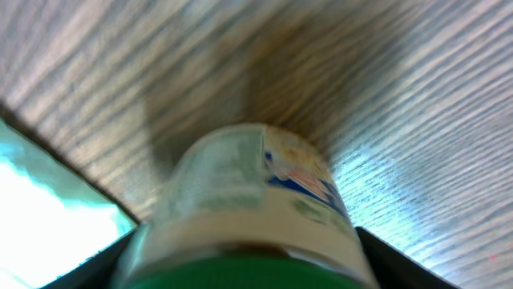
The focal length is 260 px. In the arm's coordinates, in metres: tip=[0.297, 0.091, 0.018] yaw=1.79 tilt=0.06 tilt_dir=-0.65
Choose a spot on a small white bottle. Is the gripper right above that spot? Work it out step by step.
Small white bottle: pixel (249, 200)
Where the gripper would land: (257, 194)
Gap right in the picture ≈ 0.000 m
Gap up in the picture ≈ 0.033 m, after correcting for the viewing angle (in raw pixels, the point is below the landing spot)
Picture right, in the arm's axes = (cos(yaw), sin(yaw)) = (cos(1.79), sin(1.79)) = (-0.217, 0.976)
Picture up, in the arm's axes = (-sin(yaw), cos(yaw)) = (-0.976, -0.217)
Move = gap right × picture right + gap up × picture up = 0.000 × (-0.217, 0.976) + 0.033 × (-0.976, -0.217) = (-0.032, -0.007) m
Target = tip + move = (0.297, 0.091) + (-0.032, -0.007) = (0.265, 0.084) m
Length of the move = √((-0.032)² + (-0.007)²) = 0.033 m
Lined up (within 0.02 m)? 0.033 ≥ 0.02, so no
